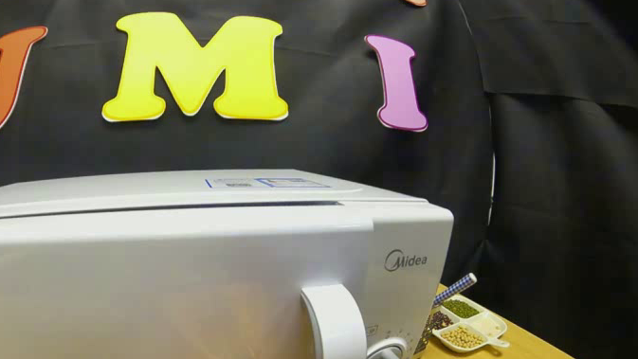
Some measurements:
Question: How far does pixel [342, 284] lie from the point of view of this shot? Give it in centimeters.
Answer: 13.0 cm.

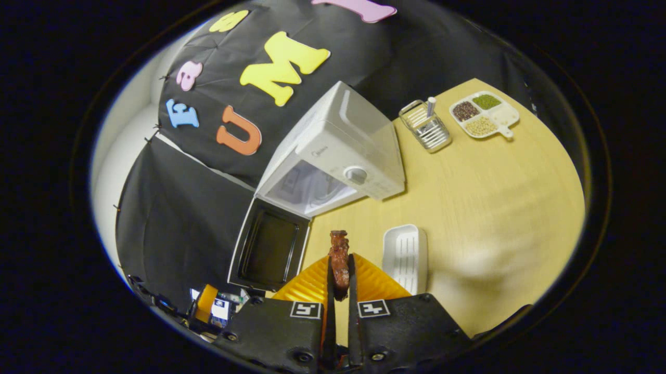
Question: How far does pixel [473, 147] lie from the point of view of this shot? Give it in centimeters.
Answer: 25.9 cm.

